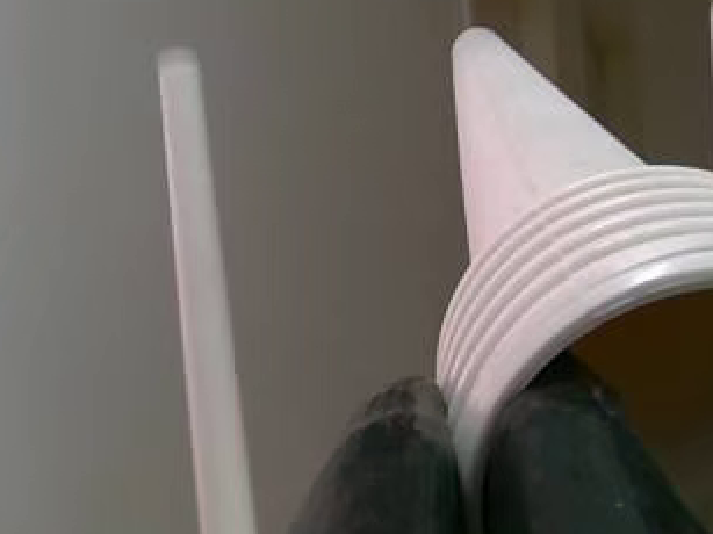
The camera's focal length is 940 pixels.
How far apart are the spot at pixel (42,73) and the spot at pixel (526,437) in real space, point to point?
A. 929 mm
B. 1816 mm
A.
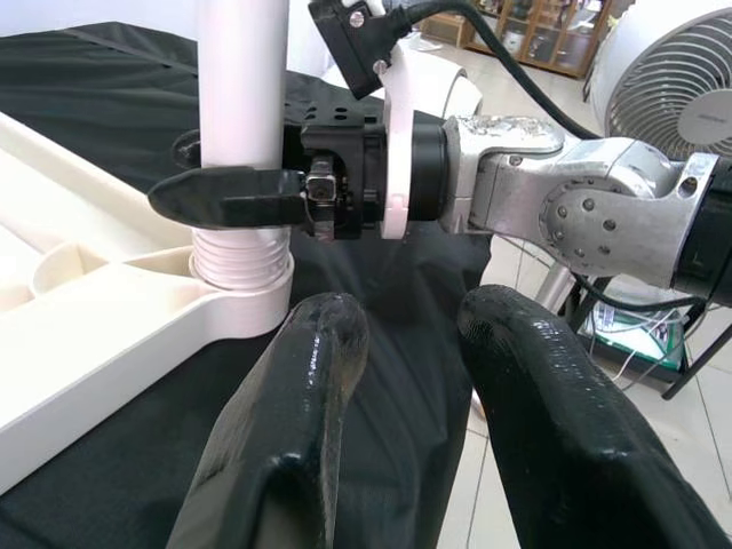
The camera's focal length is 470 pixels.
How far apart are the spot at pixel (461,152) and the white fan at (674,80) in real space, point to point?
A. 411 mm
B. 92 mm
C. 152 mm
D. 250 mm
D.
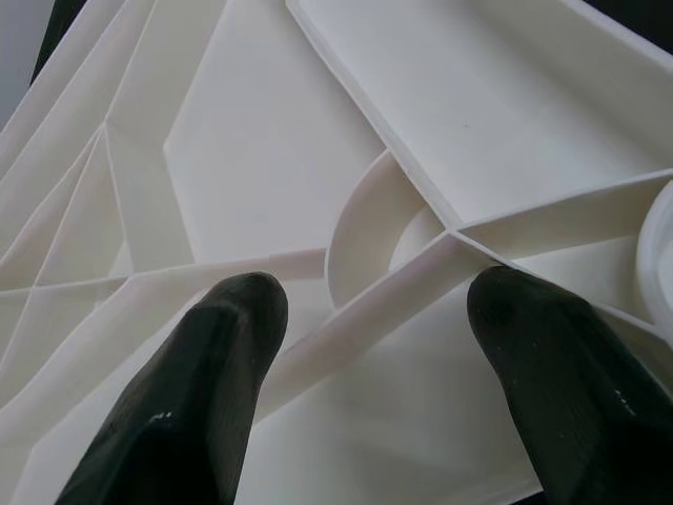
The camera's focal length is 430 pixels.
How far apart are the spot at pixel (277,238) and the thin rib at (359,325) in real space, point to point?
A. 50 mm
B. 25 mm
A.
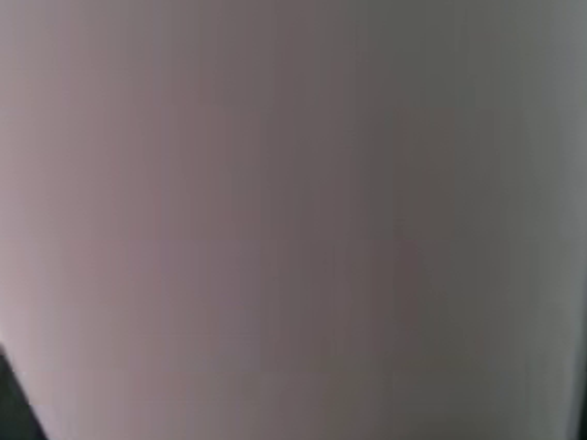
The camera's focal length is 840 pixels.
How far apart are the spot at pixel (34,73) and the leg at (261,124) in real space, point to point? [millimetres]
12 mm
